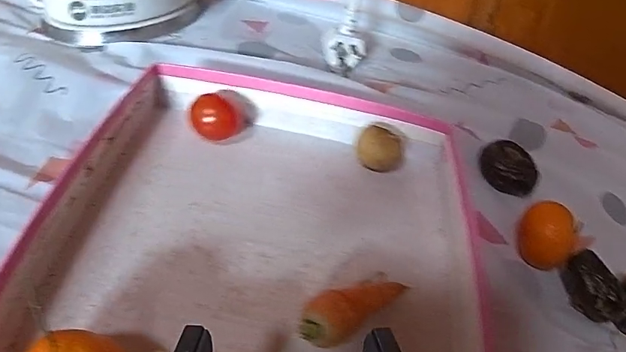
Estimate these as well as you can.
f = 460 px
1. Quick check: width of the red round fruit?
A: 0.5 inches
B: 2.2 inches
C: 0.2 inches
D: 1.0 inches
D
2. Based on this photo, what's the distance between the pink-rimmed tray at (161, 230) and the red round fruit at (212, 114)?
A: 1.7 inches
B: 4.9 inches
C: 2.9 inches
C
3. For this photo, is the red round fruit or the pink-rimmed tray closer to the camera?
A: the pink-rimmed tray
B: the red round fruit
A
